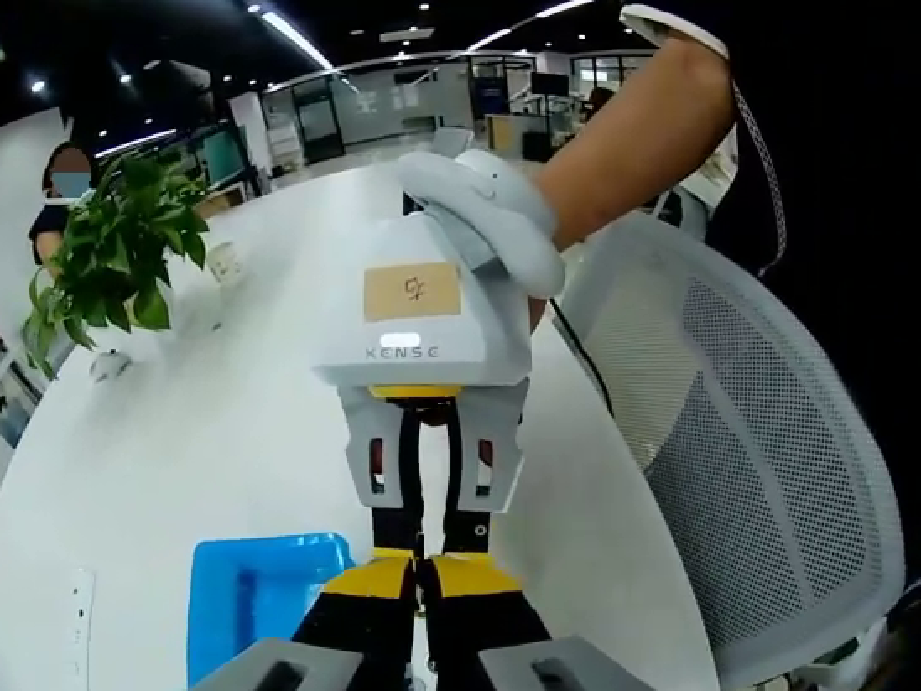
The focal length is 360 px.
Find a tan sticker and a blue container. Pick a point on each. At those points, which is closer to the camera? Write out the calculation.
Tan sticker: pixel (405, 290), depth ≈ 9.0 cm
Blue container: pixel (255, 587), depth ≈ 23.0 cm
Depths: 9.0 < 23.0
Closer to the camera: tan sticker
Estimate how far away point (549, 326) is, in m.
0.394
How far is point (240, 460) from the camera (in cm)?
32.5
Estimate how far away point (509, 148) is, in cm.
400.5
